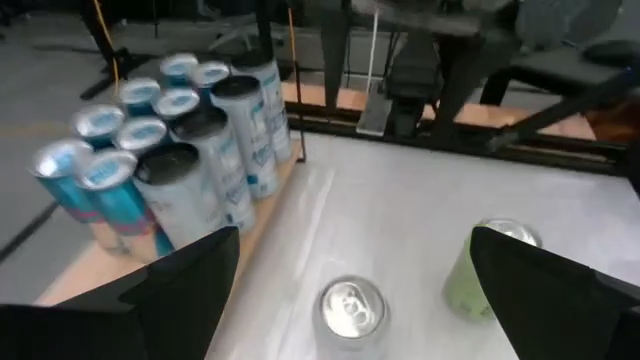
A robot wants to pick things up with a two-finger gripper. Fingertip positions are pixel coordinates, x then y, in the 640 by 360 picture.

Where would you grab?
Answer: [[129, 176], [220, 181]]

